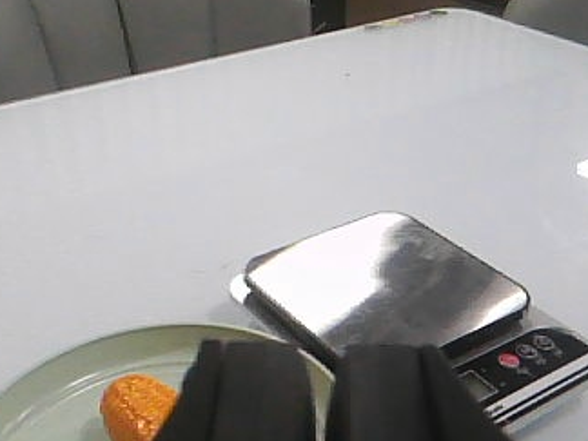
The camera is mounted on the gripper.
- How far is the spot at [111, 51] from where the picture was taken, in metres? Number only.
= 1.254
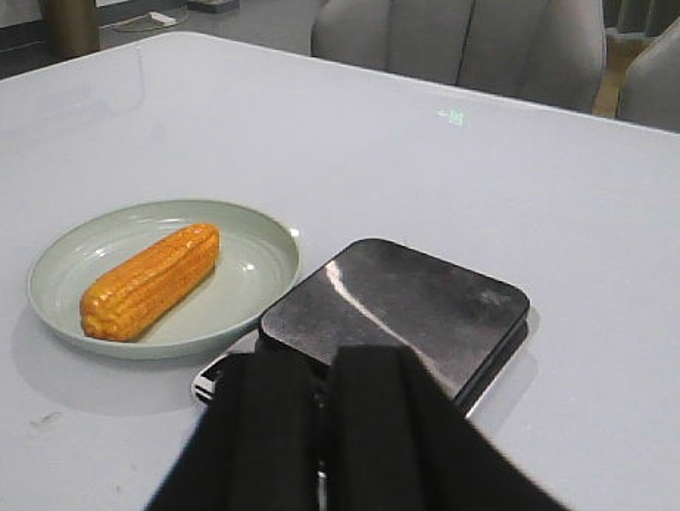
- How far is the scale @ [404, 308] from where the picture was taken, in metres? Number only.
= 0.472
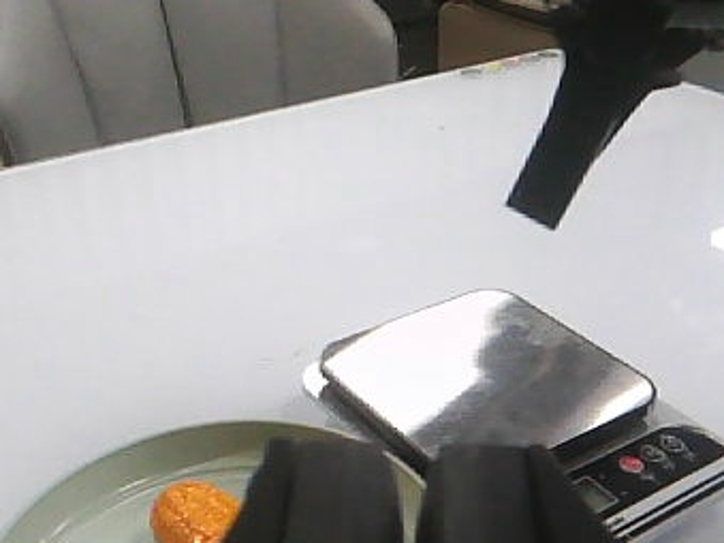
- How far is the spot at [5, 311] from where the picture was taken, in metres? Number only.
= 0.690
